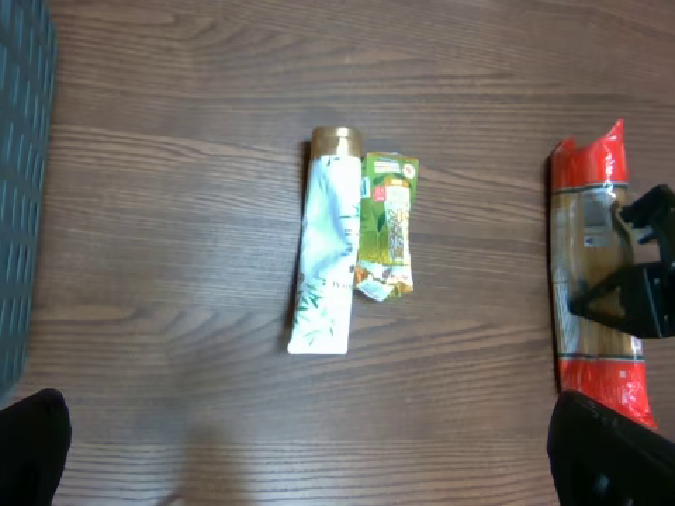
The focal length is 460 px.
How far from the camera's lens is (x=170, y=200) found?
41.8 cm

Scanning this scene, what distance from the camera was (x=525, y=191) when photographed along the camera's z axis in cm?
53.0

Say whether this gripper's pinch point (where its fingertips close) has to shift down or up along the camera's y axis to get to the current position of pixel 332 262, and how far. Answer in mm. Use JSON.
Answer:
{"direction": "up", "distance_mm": 26}

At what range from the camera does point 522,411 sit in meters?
0.509

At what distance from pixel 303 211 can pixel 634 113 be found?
43.8 cm

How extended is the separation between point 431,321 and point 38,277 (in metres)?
0.378

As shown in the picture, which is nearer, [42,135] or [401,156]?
[42,135]

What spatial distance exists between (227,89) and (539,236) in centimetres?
37.5

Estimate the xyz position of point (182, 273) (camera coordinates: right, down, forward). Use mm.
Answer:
(-145, 19, 416)

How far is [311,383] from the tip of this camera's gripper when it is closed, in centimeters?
36.2

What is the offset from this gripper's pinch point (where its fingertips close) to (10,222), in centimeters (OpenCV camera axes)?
(-20.8, -5.4, 18.9)

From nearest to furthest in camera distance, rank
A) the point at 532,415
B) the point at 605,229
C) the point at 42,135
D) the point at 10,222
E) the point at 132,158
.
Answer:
the point at 10,222 < the point at 42,135 < the point at 132,158 < the point at 605,229 < the point at 532,415

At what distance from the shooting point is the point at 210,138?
1.420 feet

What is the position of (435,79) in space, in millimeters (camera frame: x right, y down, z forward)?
(106, -190, 509)

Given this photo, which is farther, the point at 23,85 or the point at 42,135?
the point at 42,135

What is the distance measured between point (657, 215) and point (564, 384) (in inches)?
7.81

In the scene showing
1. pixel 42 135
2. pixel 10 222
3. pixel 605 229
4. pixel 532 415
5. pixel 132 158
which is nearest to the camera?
pixel 10 222

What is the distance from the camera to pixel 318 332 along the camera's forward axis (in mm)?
414

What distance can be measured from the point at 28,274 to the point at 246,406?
0.221 m

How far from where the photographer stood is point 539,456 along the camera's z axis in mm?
510

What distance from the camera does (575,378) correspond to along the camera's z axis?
50.3 cm

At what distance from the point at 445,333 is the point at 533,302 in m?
0.114

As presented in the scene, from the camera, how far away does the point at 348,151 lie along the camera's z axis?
0.422 meters

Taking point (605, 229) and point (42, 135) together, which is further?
point (605, 229)

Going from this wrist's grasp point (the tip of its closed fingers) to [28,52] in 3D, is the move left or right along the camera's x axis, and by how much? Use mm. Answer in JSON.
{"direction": "left", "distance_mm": 205}

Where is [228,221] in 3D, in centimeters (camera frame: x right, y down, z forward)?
(-10.5, -3.0, 43.3)

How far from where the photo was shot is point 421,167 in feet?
1.626
